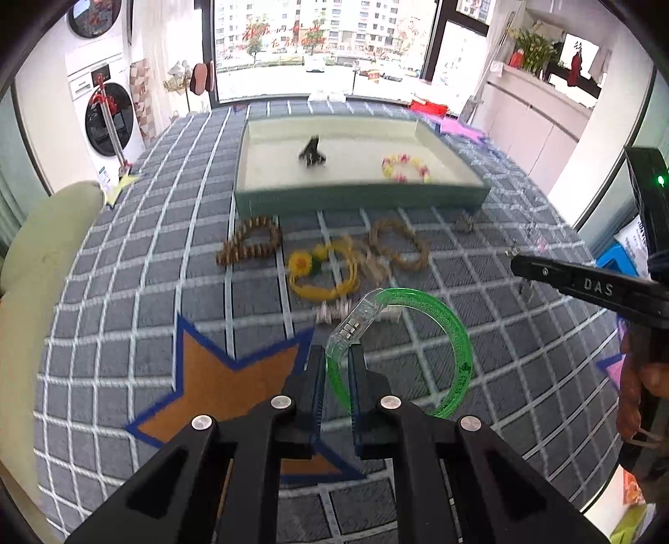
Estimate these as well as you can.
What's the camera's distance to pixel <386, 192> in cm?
24 centimeters
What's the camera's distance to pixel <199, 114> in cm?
42 centimeters
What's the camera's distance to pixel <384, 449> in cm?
6 centimeters
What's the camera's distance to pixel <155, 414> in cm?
13 centimeters
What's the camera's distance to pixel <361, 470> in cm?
13 centimeters
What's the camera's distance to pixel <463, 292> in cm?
21 centimeters
